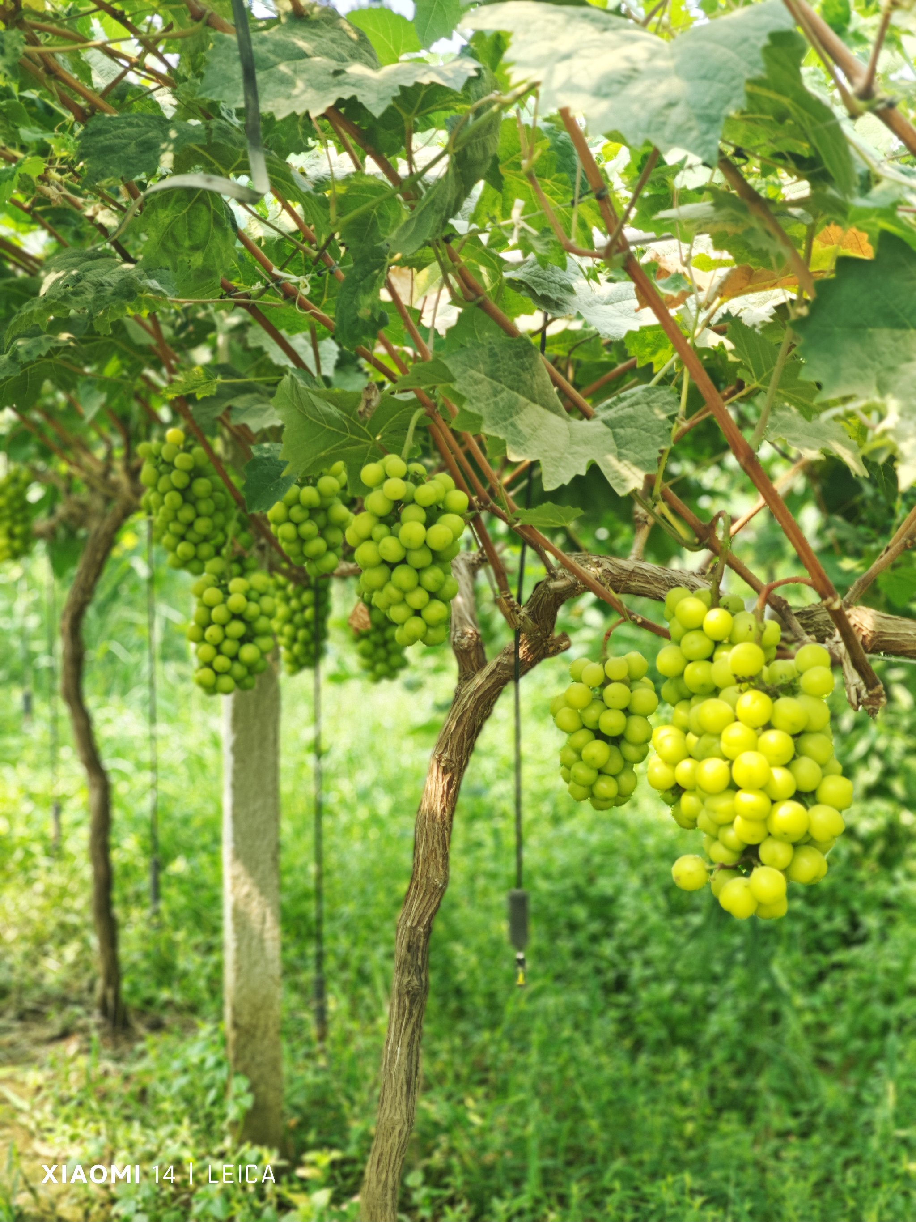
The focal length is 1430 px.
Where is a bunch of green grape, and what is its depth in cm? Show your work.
Location: (748, 755)
Opposite edges: (706, 592), (774, 917)
Span in pixels = √((774 - 706)² + (917 - 592)²) = 332 px
True span ≈ 22.3 cm
Depth = focal length · true span / span in pixels = 1430 · 22.3 / 332 = 96.1 cm
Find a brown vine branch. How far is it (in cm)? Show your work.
Location: (732, 430)
Opposite edges: (561, 112), (883, 699)
Span in pixels = √((883 - 561)² + (699 - 112)²) = 670 px
True span ≈ 46.6 cm
Depth = focal length · true span / span in pixels = 1430 · 46.6 / 670 = 99.5 cm
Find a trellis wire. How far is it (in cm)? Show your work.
Location: (320, 835)
Opposite edges: (316, 578), (320, 1044)
Span in pixels = √((320 - 316)² + (1044 - 578)²) = 466 px
True span ≈ 60.2 cm
Depth = focal length · true span / span in pixels = 1430 · 60.2 / 466 = 184.7 cm
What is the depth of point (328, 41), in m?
0.999
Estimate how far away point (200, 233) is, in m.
1.110
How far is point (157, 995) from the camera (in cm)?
221.4
